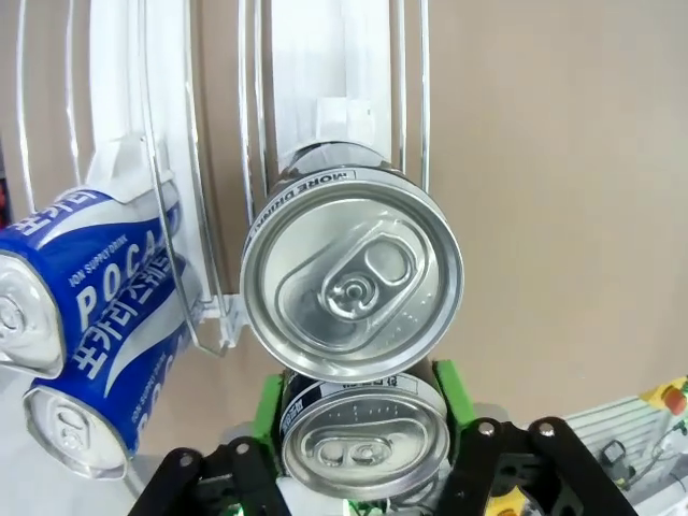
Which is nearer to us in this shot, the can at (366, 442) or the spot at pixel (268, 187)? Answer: the can at (366, 442)
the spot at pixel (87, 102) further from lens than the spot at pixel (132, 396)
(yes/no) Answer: yes
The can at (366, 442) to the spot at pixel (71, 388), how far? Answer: 0.10 meters
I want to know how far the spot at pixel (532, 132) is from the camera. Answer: 0.22 meters
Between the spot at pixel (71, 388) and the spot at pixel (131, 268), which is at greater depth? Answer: the spot at pixel (131, 268)
